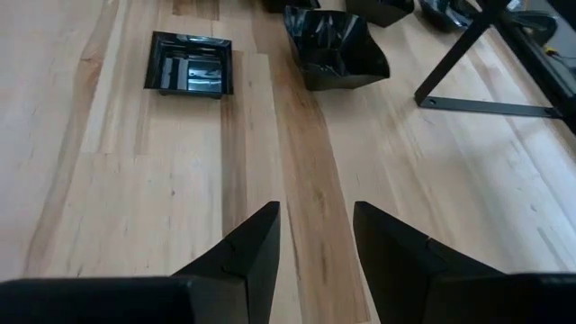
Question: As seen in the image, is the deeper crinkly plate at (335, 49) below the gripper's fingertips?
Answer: No.

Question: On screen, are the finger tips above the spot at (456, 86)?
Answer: No.

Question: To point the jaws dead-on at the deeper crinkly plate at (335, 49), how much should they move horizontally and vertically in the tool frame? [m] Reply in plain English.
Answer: The alignment correction needed for the deeper crinkly plate at (335, 49) in gripper coordinates is 0.03 m right and 0.06 m up.

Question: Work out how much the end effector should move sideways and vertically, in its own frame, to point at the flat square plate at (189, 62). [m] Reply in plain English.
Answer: Aligning the claw with the flat square plate at (189, 62) in the tool frame takes 0.09 m left and 0.05 m up.

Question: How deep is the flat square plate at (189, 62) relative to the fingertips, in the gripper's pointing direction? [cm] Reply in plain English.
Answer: To be level with the flat square plate at (189, 62), the gripper must still advance 15 cm.

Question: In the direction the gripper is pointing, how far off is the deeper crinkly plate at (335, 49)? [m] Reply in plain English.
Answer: To be level with the deeper crinkly plate at (335, 49), the gripper must still advance 0.22 m.

